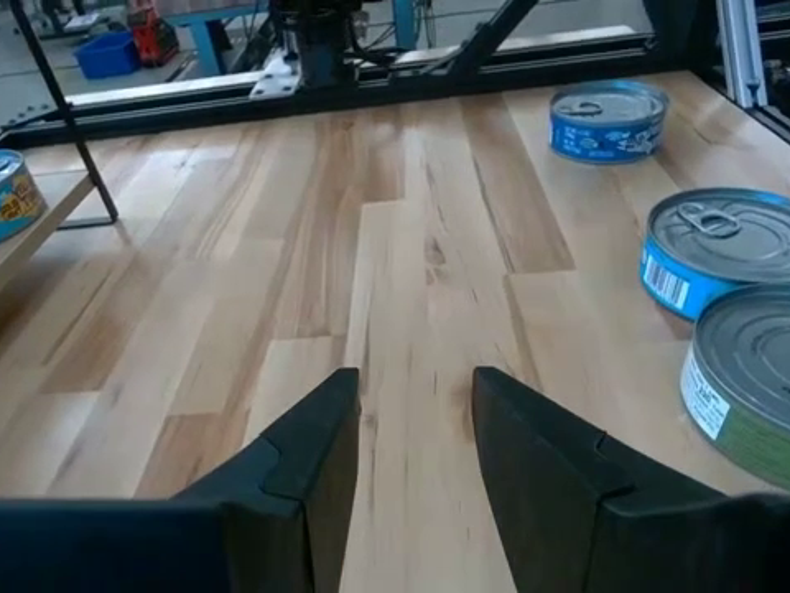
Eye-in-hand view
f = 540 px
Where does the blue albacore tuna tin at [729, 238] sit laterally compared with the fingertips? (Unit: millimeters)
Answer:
Right by 167 millimeters
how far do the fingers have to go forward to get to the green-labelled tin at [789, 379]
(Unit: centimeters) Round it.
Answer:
About 8 centimeters
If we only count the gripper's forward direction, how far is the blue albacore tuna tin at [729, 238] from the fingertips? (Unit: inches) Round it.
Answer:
About 6 inches
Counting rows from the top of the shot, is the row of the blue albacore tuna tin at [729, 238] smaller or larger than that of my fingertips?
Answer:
Smaller
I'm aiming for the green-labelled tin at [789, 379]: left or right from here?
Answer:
Right
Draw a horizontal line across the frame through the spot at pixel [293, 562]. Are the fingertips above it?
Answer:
Yes
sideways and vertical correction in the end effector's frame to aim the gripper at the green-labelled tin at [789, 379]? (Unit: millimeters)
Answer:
Right by 143 millimeters; down by 38 millimeters
